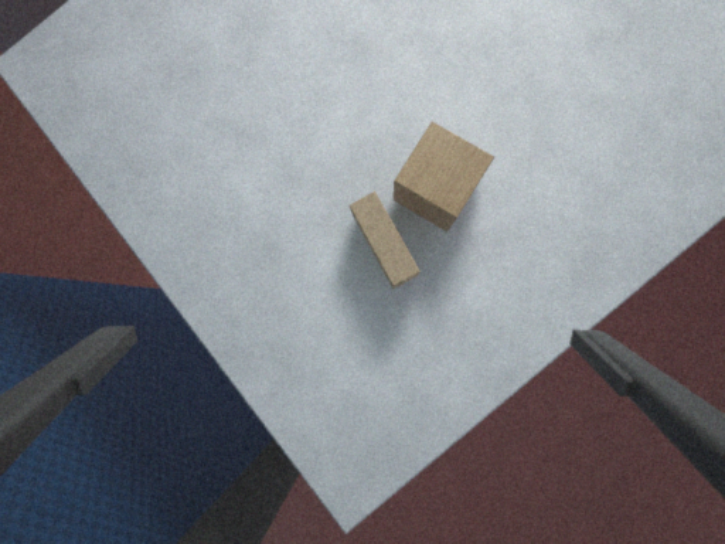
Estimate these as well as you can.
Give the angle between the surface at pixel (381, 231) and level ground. 0°
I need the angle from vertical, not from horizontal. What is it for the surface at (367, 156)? 90°
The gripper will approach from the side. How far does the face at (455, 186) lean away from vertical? 90°
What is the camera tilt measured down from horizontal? 83°
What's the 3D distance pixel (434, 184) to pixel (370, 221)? 5.9cm
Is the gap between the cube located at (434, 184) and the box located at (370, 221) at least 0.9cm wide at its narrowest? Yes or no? yes
